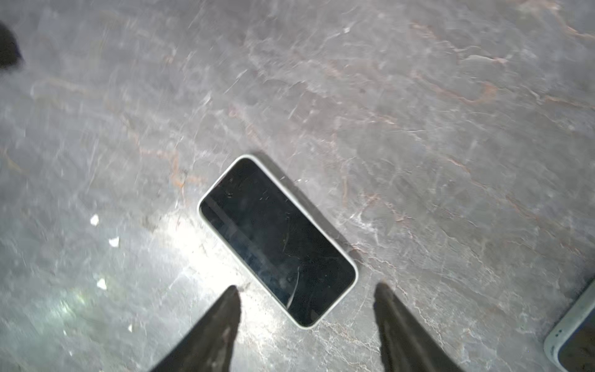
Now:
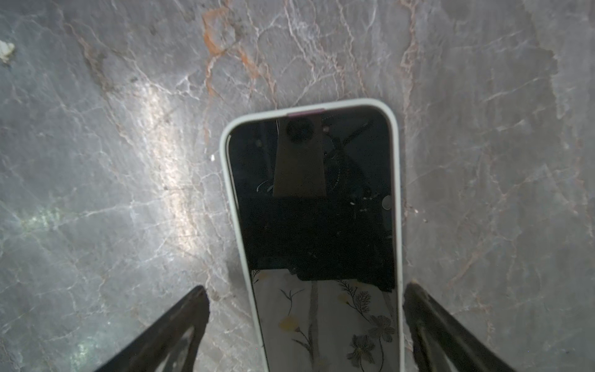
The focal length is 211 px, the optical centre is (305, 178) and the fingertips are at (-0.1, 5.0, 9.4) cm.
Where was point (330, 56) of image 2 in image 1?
[221, 153]
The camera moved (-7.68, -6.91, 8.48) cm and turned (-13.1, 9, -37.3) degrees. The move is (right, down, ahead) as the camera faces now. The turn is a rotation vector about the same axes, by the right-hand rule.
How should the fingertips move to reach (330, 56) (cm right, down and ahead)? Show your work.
Match in image 1: (221, 153)
Lens distortion: small
Corrected for the turn = (221, 153) rotated by (13.1, -9, 37.3) degrees = (228, 35)
Parallax in x = 228 - 330 = -102 px
Pixels from centre = 228 - 305 = -77 px
Depth = (focal length × move right - pixels from centre × move ahead) / parallax = (211 × (-7.68) - (-77) × 8.48) / (-102) = (-1620.48 - (-652.96)) / (-102) = -967.52 / (-102) = 9.5 cm
Right of the camera ≈ 1.1 cm
Down from the camera ≈ -5.1 cm
From the fingertips = (right, down, depth) - fingertips = (1.1, -5.1, 9.5) - (-0.1, 5.0, 9.4) = (1.2, -10.1, 0.1) cm
Would the fingertips close on that exact spot? no
